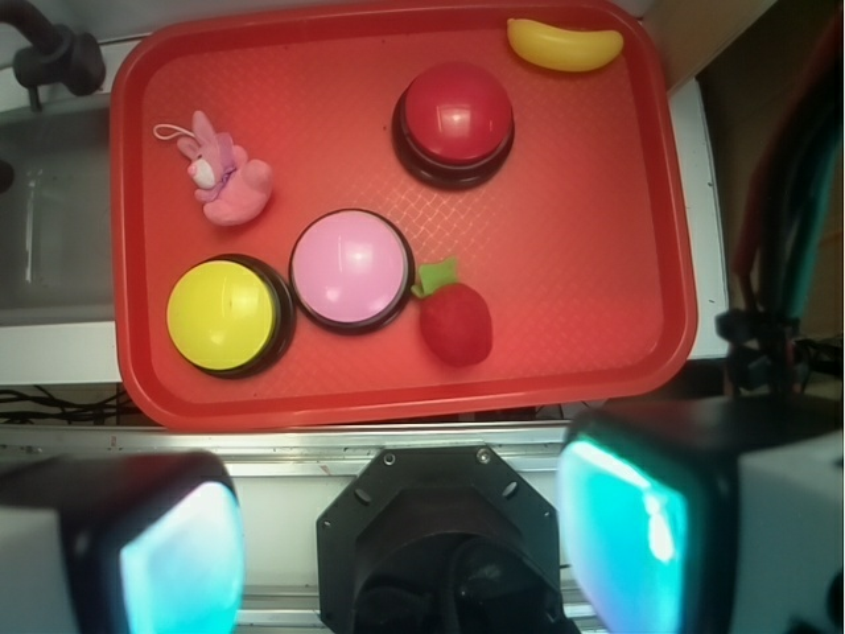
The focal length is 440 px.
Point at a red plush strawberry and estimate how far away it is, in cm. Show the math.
Position in the image: (456, 321)
Opposite edges: (440, 263), (466, 365)
Span in the image = sqrt((466 - 440)^2 + (365 - 263)^2) = 105 px
Physical span ≈ 7.0 cm
Distance from the camera = focal length * physical span / span in the image = 440 * 7.0 / 105 = 29.3 cm
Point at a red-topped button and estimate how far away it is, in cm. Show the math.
Position in the image: (456, 116)
Opposite edges: (399, 115), (512, 115)
Span in the image = 512 - 399 = 113 px
Physical span ≈ 7.9 cm
Distance from the camera = focal length * physical span / span in the image = 440 * 7.9 / 113 = 30.8 cm
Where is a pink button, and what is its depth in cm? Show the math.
Position in the image: (349, 264)
Opposite edges: (308, 226), (396, 314)
Span in the image = sqrt((396 - 308)^2 + (314 - 226)^2) = 124 px
Physical span ≈ 8.1 cm
Distance from the camera = focal length * physical span / span in the image = 440 * 8.1 / 124 = 28.7 cm
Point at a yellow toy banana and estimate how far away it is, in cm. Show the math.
Position in the image: (565, 46)
Opposite edges: (560, 70), (566, 30)
Span in the image = sqrt((566 - 560)^2 + (70 - 30)^2) = 40 px
Physical span ≈ 3.0 cm
Distance from the camera = focal length * physical span / span in the image = 440 * 3.0 / 40 = 33.0 cm
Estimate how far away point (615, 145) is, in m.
0.33
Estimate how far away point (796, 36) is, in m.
0.25
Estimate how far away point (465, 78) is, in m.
0.29
